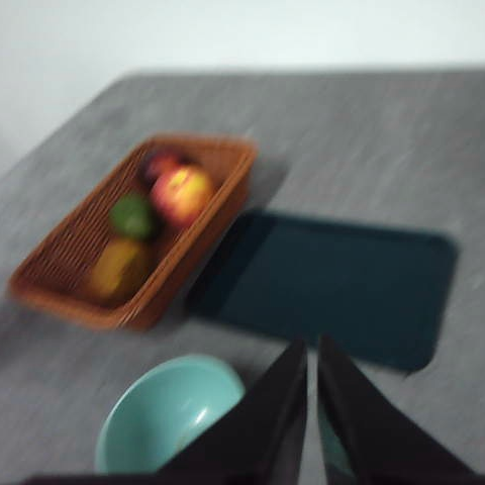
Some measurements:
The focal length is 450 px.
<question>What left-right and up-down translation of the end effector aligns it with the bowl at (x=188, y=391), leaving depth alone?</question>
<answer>left by 108 mm / down by 199 mm</answer>
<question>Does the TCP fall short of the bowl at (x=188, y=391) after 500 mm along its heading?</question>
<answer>nope</answer>
